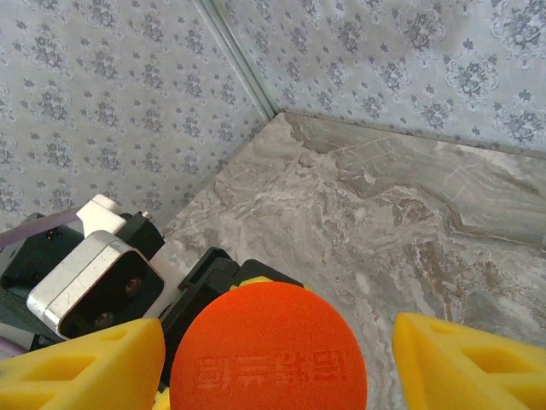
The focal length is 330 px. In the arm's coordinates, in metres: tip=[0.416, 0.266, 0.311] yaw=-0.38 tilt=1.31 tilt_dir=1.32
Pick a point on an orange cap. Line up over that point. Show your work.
Orange cap: at (268, 346)
Going straight down, the gripper lands at: (277, 331)
Gap right in the picture ≈ 0.000 m
Gap up in the picture ≈ -0.006 m
Picture right, in the arm's axes = (cos(yaw), sin(yaw)) = (cos(-0.38), sin(-0.38)) = (0.929, -0.371)
Picture up, in the arm's axes = (-sin(yaw), cos(yaw)) = (0.371, 0.929)
Move = gap right × picture right + gap up × picture up = 0.000 × (0.929, -0.371) + (-0.006) × (0.371, 0.929) = (-0.002, -0.006) m
Goal = tip + move = (0.416, 0.266) + (-0.002, -0.006) = (0.414, 0.260) m
Distance to move = √((-0.002)² + (-0.006)²) = 0.006 m
Lined up before the move (within 0.02 m)? 0.006 < 0.02, so yes
